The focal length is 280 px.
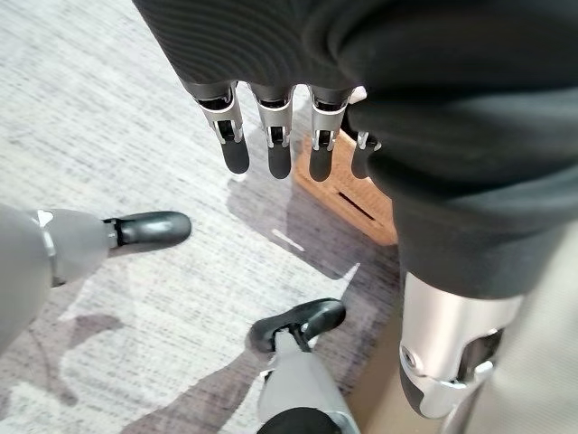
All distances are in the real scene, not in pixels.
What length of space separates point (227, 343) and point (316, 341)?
19.4cm

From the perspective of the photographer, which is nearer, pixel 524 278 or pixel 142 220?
pixel 524 278

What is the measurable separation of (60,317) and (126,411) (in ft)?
0.727

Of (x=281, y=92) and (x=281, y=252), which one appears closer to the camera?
(x=281, y=92)

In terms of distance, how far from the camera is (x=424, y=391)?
12.1cm

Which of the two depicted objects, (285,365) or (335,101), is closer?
(335,101)

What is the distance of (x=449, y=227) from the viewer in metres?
0.069

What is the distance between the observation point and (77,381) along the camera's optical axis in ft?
1.769

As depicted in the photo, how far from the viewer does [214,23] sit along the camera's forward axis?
0.064 metres

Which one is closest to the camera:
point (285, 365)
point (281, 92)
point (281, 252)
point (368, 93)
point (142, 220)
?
point (368, 93)

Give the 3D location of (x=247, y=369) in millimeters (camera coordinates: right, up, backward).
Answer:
(-102, -288, -599)

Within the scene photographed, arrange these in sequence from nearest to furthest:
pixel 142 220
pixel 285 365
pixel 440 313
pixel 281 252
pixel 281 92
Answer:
1. pixel 440 313
2. pixel 281 92
3. pixel 285 365
4. pixel 142 220
5. pixel 281 252

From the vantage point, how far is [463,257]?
0.074m

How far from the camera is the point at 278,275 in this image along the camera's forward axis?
62.0 cm

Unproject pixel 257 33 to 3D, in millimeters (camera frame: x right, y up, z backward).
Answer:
(-9, 45, -65)

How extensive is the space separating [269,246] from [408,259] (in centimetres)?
53.9

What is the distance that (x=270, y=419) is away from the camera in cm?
28.8

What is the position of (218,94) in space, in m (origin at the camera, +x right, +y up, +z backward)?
(-0.032, 0.057, -0.116)

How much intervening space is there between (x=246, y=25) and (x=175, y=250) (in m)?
0.577

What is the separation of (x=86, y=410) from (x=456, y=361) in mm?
698

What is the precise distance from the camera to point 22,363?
524mm

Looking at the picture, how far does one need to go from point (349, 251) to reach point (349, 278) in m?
0.062

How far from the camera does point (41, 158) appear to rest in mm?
545
